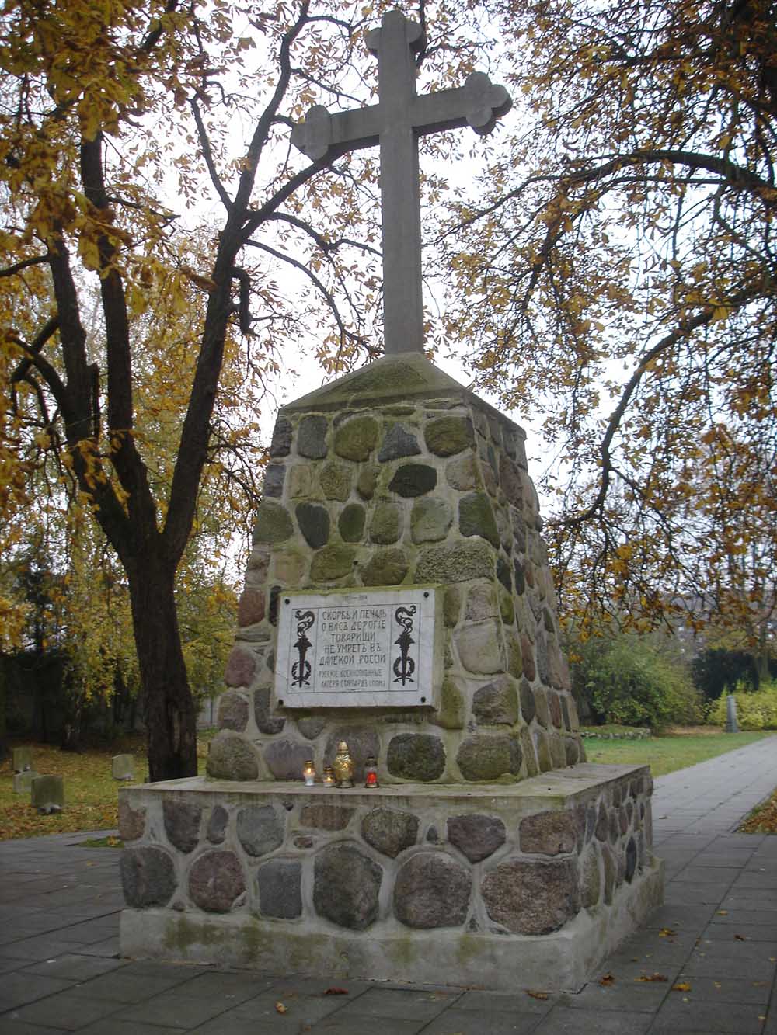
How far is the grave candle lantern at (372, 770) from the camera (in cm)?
464.8
